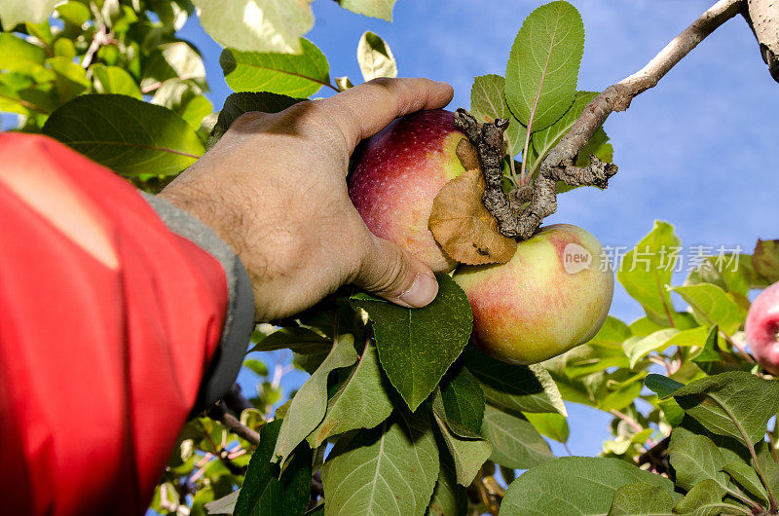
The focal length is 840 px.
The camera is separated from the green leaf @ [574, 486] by 41.2 cm.
